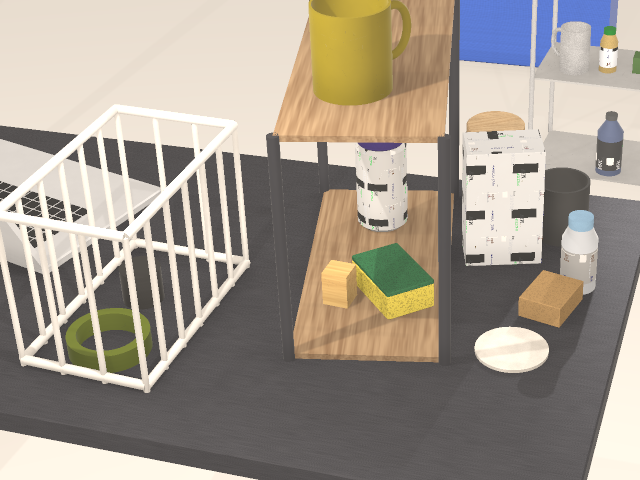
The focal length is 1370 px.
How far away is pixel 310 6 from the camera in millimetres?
1476

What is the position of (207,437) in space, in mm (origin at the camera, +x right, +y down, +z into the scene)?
(-121, 213, 1478)

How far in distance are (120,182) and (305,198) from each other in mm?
269

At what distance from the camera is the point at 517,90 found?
3.959m

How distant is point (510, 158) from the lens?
1662 mm

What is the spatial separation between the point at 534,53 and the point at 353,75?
1980mm

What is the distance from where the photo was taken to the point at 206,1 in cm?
467.5

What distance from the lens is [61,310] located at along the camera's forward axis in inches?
65.66

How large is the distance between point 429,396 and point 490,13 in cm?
268.8

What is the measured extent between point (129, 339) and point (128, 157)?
0.474 meters

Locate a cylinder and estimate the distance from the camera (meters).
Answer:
[141, 282], 1.675 meters

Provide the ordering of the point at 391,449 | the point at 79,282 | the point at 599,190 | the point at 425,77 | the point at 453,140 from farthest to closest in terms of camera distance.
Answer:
the point at 599,190
the point at 453,140
the point at 79,282
the point at 425,77
the point at 391,449

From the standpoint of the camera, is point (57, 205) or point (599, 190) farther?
point (599, 190)

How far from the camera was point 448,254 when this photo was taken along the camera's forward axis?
1489 mm

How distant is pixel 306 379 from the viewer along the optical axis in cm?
155.8

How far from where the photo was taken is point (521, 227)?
67.44 inches

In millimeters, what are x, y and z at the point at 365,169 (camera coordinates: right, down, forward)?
(59, -91, 1764)

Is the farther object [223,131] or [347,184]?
[347,184]
